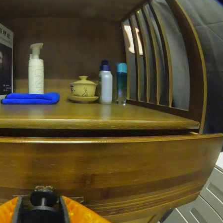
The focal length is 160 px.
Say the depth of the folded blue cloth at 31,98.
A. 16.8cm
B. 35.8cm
B. 35.8cm
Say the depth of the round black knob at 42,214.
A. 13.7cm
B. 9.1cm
B. 9.1cm
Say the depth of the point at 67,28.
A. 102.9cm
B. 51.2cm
B. 51.2cm
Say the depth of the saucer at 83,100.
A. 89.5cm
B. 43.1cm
B. 43.1cm
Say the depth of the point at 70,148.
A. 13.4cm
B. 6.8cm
A. 13.4cm
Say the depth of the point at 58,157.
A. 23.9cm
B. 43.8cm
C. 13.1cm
C. 13.1cm
